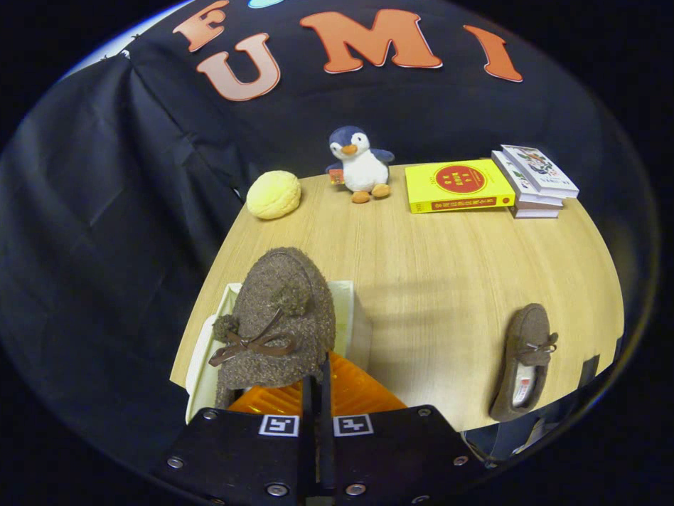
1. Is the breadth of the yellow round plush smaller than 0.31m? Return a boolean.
true
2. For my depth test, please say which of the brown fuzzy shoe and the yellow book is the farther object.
yellow book
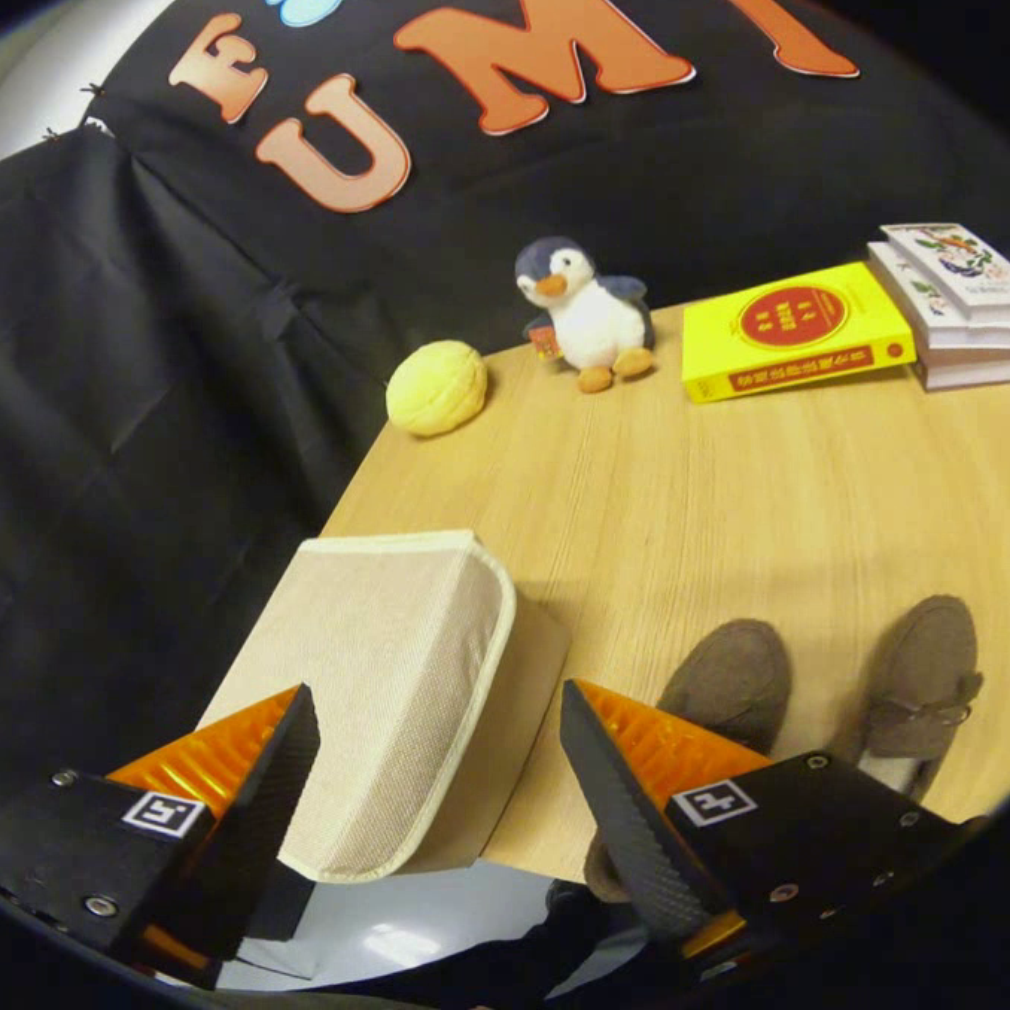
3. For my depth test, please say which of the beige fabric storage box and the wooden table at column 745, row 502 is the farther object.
wooden table
